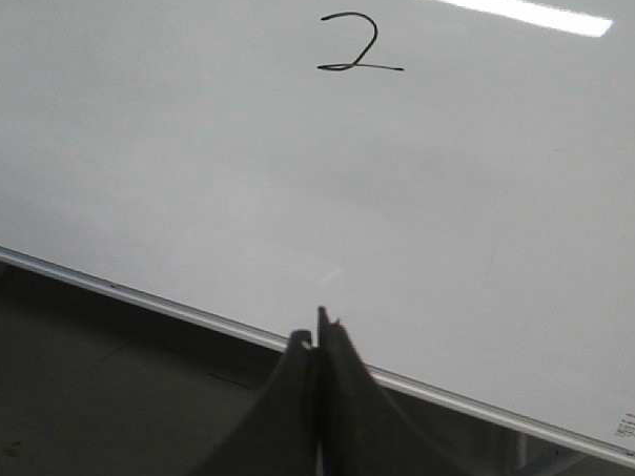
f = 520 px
Operator: How much farther than pixel (x=351, y=372) is pixel (x=307, y=272) from the camera, in cm?
Robot: 40.0 cm
Operator: From the camera's point of view, is pixel (x=280, y=408) or pixel (x=584, y=14) farther away?
Robot: Pixel (x=584, y=14)
Operator: Estimate the camera's range to pixel (x=579, y=59). Use cm.
Robot: 37.9 cm
Operator: From the camera, how far is pixel (x=478, y=282), in cm?
Robot: 45.6 cm
Operator: Would pixel (x=435, y=475) be more than 4 cm from the camera in this shot? Return a boolean.
Robot: True
Operator: If you stretched a string from pixel (x=584, y=14) straight to pixel (x=478, y=282), how long would it be, in cm?
Robot: 22.1 cm
Operator: Give the 3D distance separating pixel (x=435, y=475) and pixel (x=579, y=59). Use cm.
Robot: 39.4 cm
